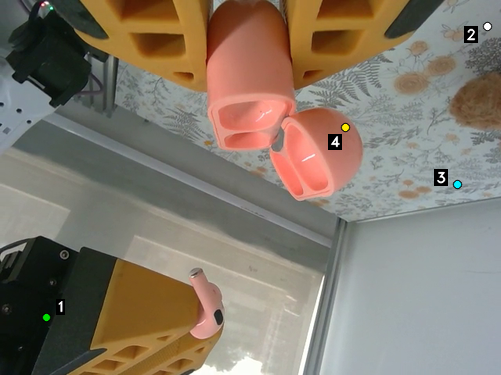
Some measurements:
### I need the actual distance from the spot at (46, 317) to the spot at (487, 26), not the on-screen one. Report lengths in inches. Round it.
17 inches

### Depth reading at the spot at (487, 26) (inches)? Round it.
12 inches

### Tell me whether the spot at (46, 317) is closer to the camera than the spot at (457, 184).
yes

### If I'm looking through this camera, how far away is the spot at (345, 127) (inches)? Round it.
3 inches

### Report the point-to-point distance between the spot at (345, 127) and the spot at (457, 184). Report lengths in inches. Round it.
24 inches

